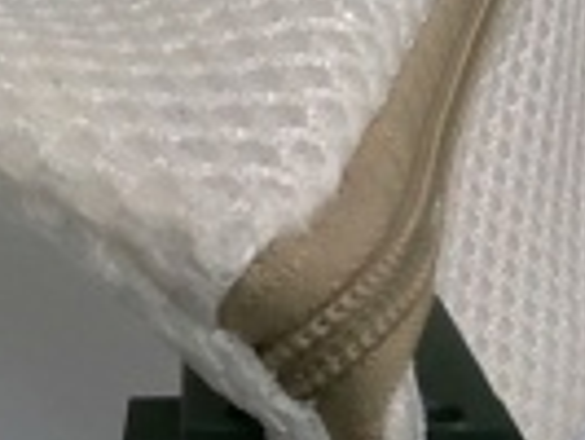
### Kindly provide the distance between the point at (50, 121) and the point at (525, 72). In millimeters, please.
About 87 mm apart.

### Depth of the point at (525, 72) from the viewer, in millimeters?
It's 142 mm away.

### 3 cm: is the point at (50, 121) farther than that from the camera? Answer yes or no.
yes

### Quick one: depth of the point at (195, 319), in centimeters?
Roughly 7 cm from the viewpoint.

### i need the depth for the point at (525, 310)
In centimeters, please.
Looks like 13 cm.

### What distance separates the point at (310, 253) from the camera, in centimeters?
That's 7 cm.

